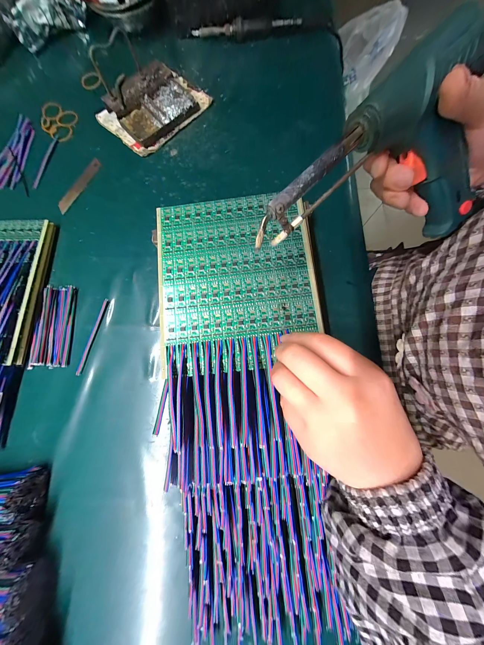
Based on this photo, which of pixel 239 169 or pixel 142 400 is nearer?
pixel 142 400

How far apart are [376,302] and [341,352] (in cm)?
19.8

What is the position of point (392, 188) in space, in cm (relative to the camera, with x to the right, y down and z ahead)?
(12.9, -11.5, 17.8)

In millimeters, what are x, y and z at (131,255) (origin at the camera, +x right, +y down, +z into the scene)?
(-150, -91, 285)

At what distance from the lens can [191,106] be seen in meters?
0.319

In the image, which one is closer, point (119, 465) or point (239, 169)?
point (119, 465)

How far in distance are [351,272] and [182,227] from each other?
23.1 centimetres

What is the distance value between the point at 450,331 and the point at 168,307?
0.831ft

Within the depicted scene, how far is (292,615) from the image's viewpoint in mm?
184

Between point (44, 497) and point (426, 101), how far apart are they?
0.479 m

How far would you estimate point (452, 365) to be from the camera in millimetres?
167

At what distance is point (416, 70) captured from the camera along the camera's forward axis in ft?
0.451

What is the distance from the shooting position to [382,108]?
140mm

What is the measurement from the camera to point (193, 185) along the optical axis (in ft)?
0.998

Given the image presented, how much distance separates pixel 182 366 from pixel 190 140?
35.1 centimetres

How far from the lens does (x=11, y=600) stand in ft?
0.586

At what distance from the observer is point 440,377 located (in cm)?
18.0

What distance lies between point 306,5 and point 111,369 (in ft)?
2.310

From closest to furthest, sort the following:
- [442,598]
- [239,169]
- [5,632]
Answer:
[442,598] < [5,632] < [239,169]

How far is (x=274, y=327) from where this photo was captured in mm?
212

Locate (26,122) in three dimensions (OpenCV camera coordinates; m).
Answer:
(-0.340, -0.316, 0.330)

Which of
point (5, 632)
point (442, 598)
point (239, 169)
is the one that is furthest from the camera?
point (239, 169)

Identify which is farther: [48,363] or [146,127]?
[146,127]
